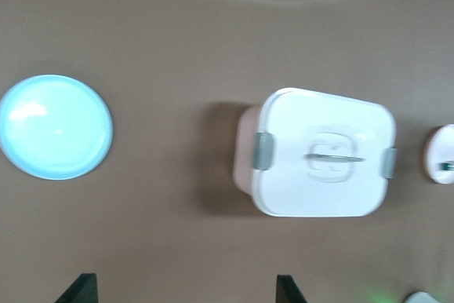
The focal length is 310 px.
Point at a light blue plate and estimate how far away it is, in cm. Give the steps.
Position in the image: (52, 122)
Edge pixels: (53, 74), (53, 179)
Size in pixels = 179 - 74 = 105 px
True size ≈ 18.5 cm
Depth = focal length × true size / size in pixels = 310 × 18.5 / 105 = 54.6 cm
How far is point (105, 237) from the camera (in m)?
0.615
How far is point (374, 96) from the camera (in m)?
0.813
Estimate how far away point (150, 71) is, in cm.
60.1
